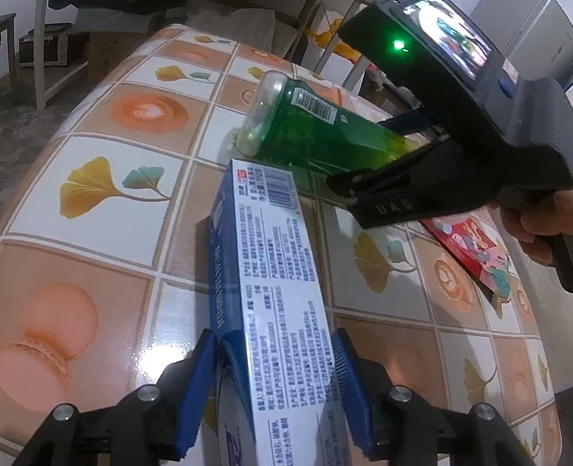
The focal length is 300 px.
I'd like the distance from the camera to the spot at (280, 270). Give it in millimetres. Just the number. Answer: 127
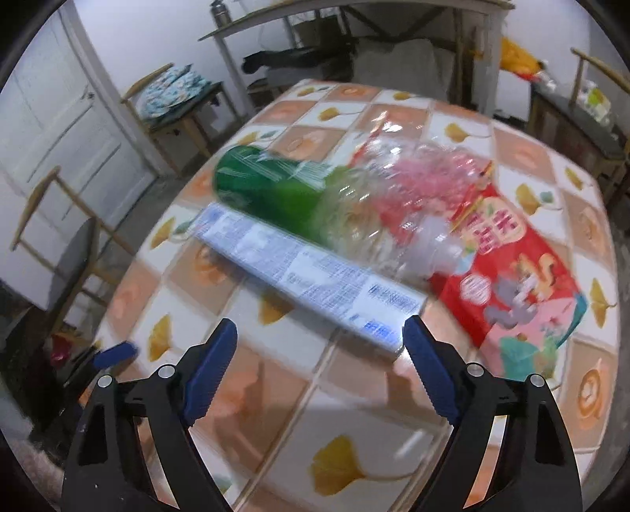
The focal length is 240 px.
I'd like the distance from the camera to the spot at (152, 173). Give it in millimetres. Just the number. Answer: 1262
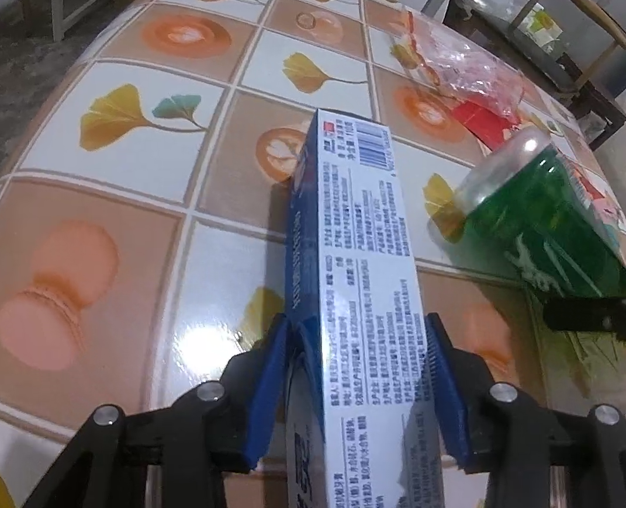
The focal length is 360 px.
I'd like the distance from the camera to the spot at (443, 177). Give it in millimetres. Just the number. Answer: 230
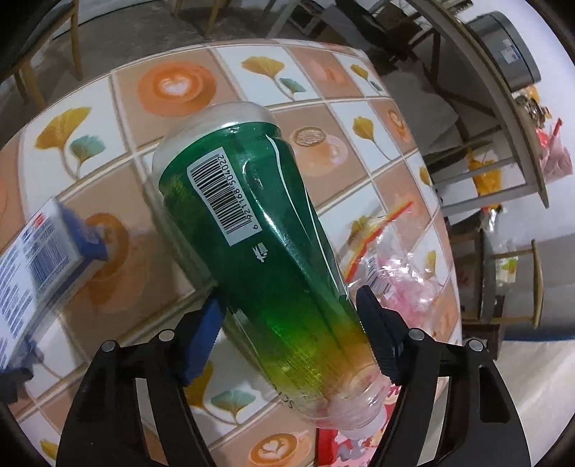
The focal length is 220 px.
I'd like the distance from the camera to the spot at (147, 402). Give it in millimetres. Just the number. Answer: 94
